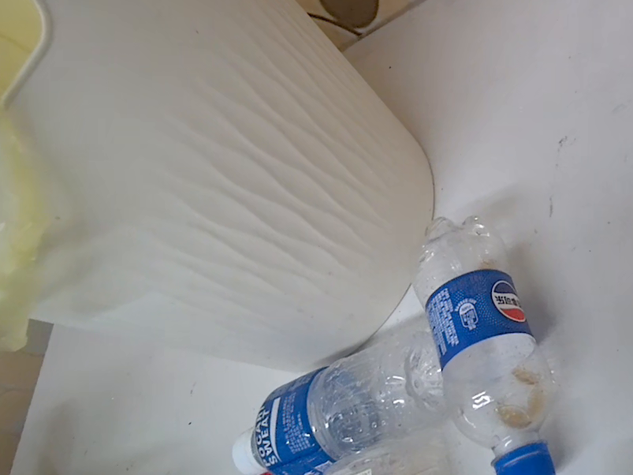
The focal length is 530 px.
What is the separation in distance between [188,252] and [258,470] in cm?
16.9

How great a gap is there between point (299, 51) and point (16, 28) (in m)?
0.134

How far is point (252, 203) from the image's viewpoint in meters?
0.311

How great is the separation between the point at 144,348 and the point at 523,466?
0.481 meters

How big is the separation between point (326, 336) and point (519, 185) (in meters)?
0.170

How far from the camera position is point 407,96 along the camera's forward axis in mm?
497

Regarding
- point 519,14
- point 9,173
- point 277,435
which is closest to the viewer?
point 9,173

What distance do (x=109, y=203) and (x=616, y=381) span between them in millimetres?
262

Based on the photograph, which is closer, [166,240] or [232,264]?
[166,240]

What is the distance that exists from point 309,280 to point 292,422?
81 millimetres

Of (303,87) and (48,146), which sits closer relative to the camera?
(48,146)

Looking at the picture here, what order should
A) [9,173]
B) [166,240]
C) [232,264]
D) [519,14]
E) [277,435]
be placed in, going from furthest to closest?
1. [519,14]
2. [277,435]
3. [232,264]
4. [166,240]
5. [9,173]

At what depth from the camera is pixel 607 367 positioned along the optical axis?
10.44 inches

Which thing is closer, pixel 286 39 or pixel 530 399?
pixel 530 399

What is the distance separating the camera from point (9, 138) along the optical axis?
0.250m

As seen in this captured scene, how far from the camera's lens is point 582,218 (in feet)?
1.030

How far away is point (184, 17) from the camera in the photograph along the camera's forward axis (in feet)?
0.906

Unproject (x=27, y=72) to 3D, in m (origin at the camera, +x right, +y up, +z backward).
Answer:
(-0.097, 0.054, -0.247)

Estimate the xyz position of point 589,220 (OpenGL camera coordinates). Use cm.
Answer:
(17.2, 1.2, -31.0)

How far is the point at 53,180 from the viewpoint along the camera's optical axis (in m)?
0.263

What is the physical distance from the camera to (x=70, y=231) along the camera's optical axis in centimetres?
27.7

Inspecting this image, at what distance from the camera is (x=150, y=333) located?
34.6 centimetres

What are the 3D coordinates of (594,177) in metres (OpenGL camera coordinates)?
(0.181, 0.040, -0.319)
